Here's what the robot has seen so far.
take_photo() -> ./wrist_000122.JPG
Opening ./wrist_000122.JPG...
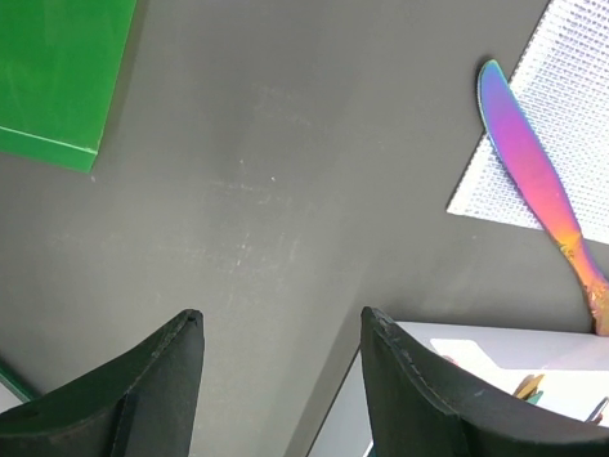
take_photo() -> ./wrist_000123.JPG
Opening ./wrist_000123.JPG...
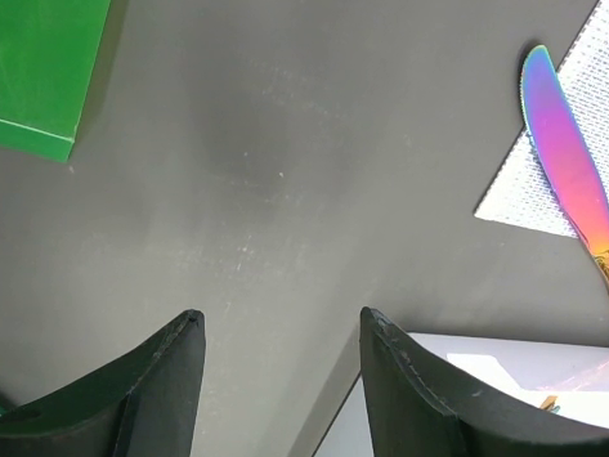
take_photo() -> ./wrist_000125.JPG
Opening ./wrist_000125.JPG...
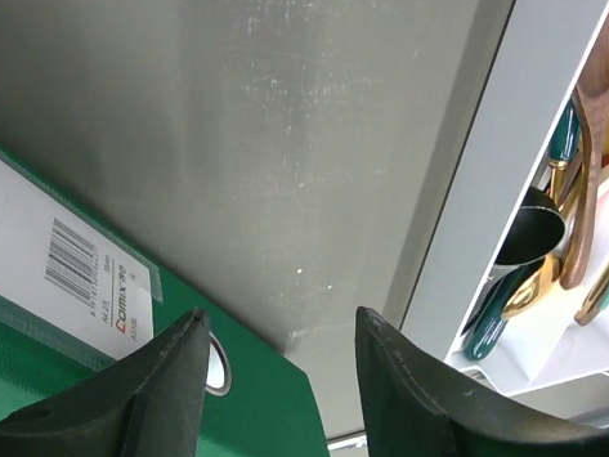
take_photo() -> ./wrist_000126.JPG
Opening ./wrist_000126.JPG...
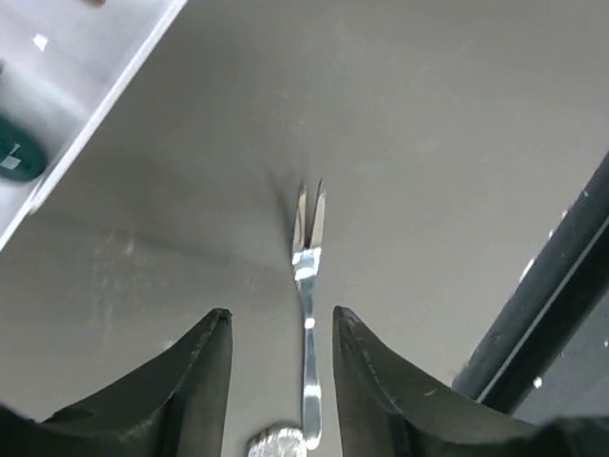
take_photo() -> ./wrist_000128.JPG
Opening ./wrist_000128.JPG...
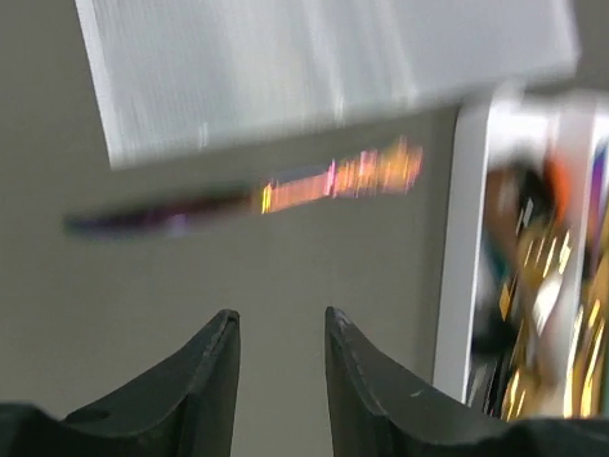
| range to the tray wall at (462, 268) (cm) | 32.6 |
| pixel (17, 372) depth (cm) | 27.9 |
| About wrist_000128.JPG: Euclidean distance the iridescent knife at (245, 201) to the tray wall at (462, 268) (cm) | 14.5 |
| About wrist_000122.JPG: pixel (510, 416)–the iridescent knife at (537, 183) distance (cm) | 19.2 |
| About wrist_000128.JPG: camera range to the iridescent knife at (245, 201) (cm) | 31.2 |
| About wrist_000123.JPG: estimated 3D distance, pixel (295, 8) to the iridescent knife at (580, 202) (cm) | 15.2 |
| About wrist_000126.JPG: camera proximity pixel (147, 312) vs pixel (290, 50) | pixel (290, 50) |
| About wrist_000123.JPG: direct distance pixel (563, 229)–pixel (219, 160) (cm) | 16.0 |
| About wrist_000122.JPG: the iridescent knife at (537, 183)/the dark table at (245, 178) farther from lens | iridescent knife |
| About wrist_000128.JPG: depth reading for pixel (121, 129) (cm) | 29.2 |
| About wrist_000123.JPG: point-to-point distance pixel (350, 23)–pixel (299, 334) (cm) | 12.2 |
